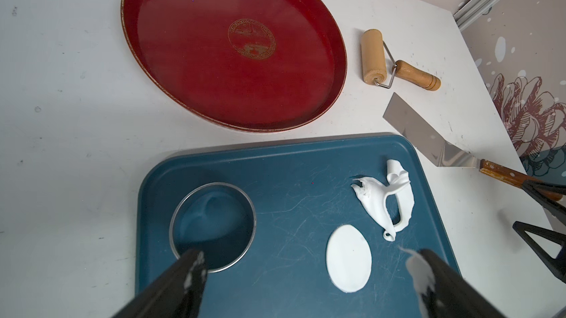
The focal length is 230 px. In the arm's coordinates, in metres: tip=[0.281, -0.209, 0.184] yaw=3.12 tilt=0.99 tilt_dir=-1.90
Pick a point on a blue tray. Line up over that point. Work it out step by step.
Blue tray: at (274, 294)
Where the gripper would land: (243, 252)
Error right in the image ≈ 0.037 m
Error up in the image ≈ -0.036 m
Image right, in the arm's axes = (cos(yaw), sin(yaw)) = (cos(3.12), sin(3.12)) = (-1.000, 0.022)
Image up, in the arm's axes = (-sin(yaw), cos(yaw)) = (-0.022, -1.000)
Move = error right * image right + error up * image up = 0.037 * (-1.000, 0.022) + (-0.036) * (-0.022, -1.000) = (-0.036, 0.037) m
New position = tip + move = (0.281, -0.209) + (-0.036, 0.037) = (0.245, -0.172) m
Length of the move = sqrt((-0.036)^2 + 0.037^2) = 0.052 m
Lined up to begin with (within 0.02 m)? 0.052 >= 0.02, so no
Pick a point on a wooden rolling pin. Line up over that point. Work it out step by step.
Wooden rolling pin: at (373, 56)
Where the gripper would land: (243, 252)
Error right in the image ≈ 0.181 m
Error up in the image ≈ 0.286 m
Image right, in the arm's axes = (cos(yaw), sin(yaw)) = (cos(3.12), sin(3.12)) = (-1.000, 0.022)
Image up, in the arm's axes = (-sin(yaw), cos(yaw)) = (-0.022, -1.000)
Move = error right * image right + error up * image up = 0.181 * (-1.000, 0.022) + 0.286 * (-0.022, -1.000) = (-0.187, -0.282) m
New position = tip + move = (0.281, -0.209) + (-0.187, -0.282) = (0.094, -0.491) m
Length of the move = sqrt((-0.187)^2 + (-0.282)^2) = 0.338 m
Lined up to begin with (within 0.02 m)? 0.338 >= 0.02, so no
